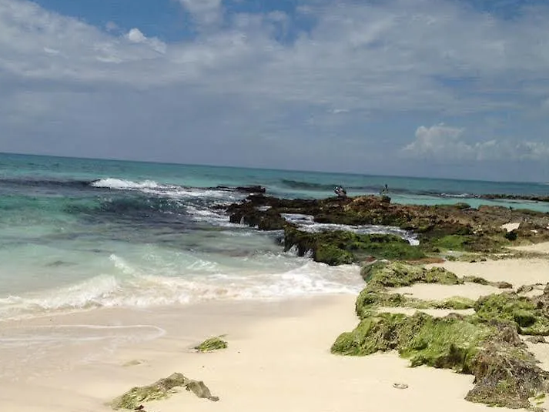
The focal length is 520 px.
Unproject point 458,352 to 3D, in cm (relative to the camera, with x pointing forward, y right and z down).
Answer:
(654, 227, 183)

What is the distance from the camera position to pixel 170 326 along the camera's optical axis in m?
9.40

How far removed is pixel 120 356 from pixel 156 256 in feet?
29.0

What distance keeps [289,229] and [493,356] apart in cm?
1544

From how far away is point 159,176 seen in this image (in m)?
78.7

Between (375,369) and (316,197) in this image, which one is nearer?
(375,369)

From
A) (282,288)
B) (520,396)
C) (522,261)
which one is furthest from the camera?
(522,261)

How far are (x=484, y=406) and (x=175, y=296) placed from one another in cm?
774

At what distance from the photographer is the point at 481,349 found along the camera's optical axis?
631 centimetres

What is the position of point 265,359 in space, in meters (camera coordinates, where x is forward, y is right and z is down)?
(7.44, -0.14, 2.24)

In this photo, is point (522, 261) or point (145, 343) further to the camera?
point (522, 261)

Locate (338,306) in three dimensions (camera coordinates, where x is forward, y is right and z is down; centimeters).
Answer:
(1129, 138, 219)

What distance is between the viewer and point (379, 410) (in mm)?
5179

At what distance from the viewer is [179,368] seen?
23.3 feet

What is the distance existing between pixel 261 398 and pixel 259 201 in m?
32.3

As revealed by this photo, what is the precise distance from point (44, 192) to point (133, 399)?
116ft

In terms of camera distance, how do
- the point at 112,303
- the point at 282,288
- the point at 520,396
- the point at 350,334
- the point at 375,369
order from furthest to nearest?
1. the point at 282,288
2. the point at 112,303
3. the point at 350,334
4. the point at 375,369
5. the point at 520,396

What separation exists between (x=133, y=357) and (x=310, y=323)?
348cm

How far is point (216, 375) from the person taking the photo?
6669 mm

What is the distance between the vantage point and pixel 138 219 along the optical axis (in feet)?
89.7

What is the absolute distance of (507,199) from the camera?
71.0 m

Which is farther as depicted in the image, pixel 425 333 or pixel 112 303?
pixel 112 303

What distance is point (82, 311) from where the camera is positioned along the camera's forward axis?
391 inches
